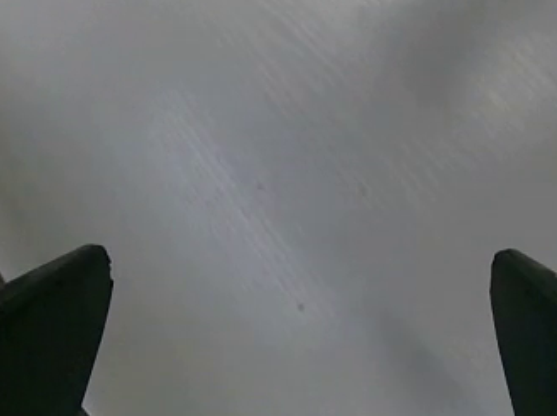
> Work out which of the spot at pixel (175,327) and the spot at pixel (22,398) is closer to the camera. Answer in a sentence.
The spot at pixel (22,398) is nearer.
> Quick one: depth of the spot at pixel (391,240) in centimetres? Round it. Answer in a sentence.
I'd say 29 cm.
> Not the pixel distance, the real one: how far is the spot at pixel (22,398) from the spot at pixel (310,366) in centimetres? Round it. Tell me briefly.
approx 21 cm
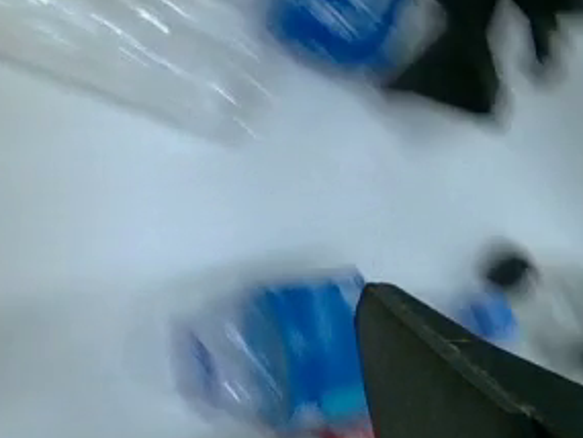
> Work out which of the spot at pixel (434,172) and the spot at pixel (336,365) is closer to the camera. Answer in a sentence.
The spot at pixel (336,365) is nearer.
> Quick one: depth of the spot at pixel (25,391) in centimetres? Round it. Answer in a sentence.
I'd say 40 cm.
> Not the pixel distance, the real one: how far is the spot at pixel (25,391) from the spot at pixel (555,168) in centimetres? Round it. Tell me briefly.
approx 41 cm
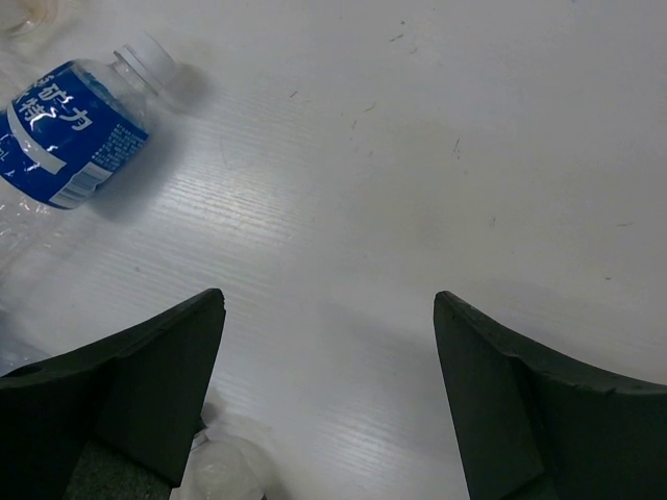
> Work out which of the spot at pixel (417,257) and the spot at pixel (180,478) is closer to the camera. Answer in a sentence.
The spot at pixel (180,478) is nearer.
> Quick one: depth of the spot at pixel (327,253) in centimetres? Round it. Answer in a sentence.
I'd say 27 cm.
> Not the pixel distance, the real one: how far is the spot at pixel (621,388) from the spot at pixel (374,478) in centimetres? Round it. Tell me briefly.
approx 25 cm
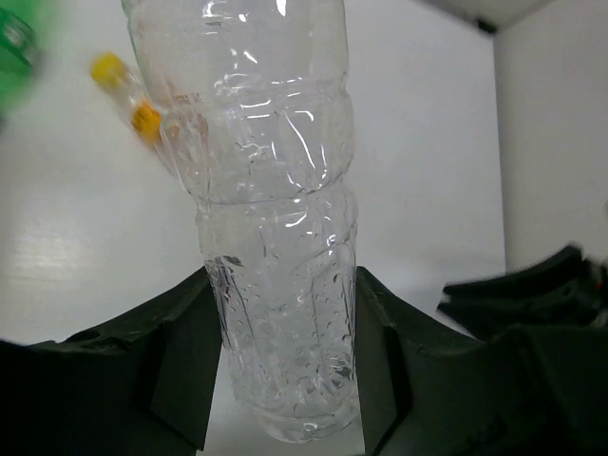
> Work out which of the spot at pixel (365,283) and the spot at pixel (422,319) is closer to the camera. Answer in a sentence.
The spot at pixel (422,319) is nearer.
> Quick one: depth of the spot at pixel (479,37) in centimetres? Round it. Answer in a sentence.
I'd say 72 cm.
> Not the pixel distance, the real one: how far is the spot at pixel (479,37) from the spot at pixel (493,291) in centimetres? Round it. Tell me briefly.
approx 59 cm
